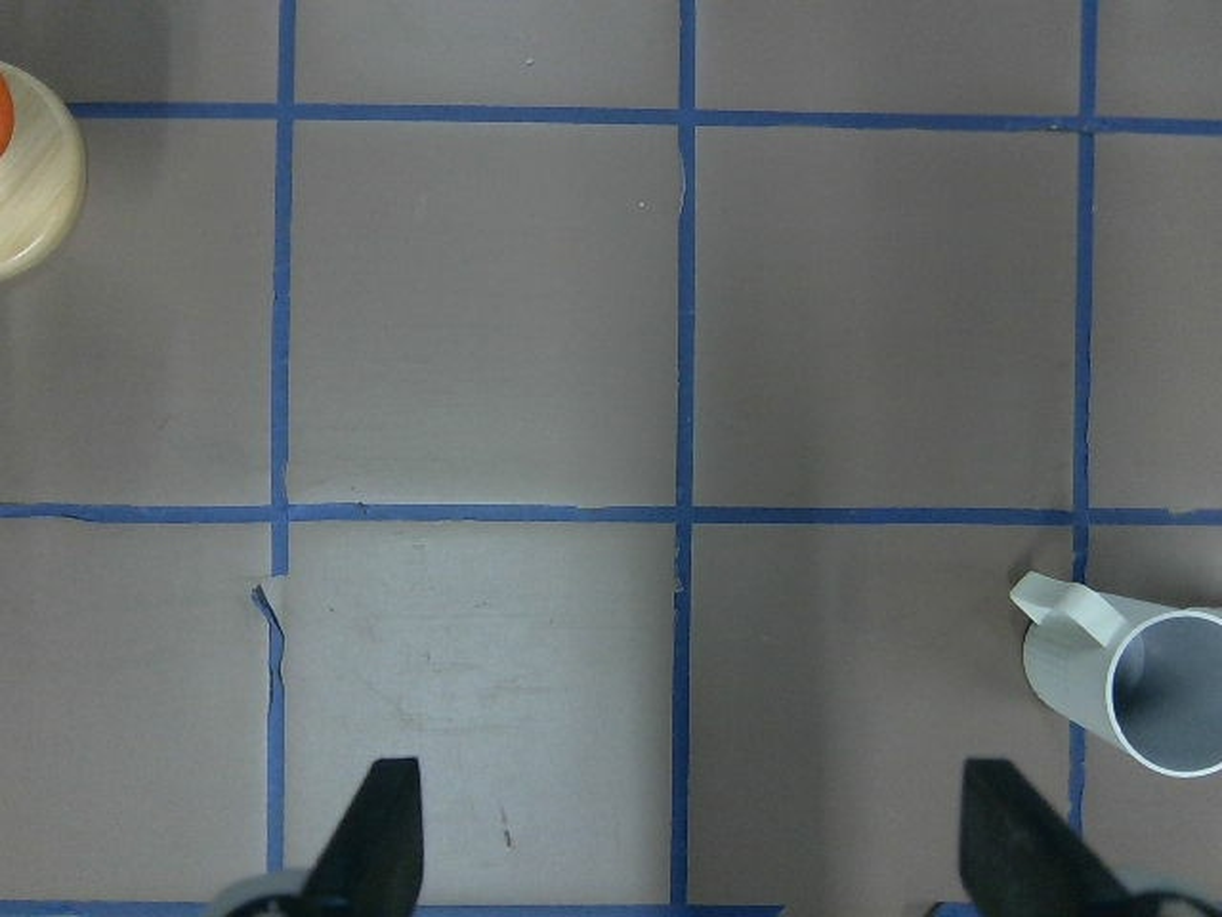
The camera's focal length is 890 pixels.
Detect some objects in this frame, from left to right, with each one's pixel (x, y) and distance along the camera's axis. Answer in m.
1. light wooden plate: [42, 170], 0.497 m
2. white mug: [1142, 677], 0.526 m

